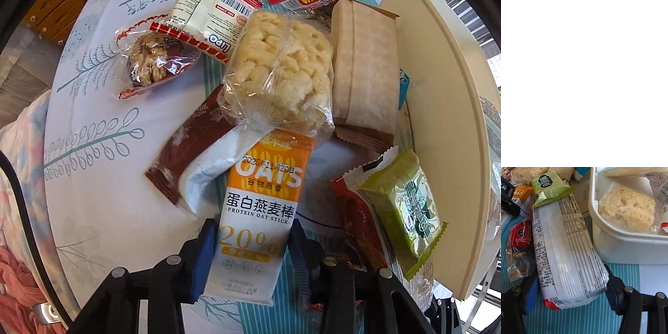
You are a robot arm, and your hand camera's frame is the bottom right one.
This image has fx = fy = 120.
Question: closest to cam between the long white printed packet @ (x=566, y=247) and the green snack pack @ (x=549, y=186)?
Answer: The long white printed packet

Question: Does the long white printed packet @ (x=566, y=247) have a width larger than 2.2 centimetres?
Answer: Yes

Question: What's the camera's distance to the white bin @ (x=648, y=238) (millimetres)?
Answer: About 52 millimetres

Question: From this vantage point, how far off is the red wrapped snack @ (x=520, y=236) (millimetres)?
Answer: About 129 millimetres

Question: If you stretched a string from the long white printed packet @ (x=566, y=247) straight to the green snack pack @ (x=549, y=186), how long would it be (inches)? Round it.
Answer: About 3 inches

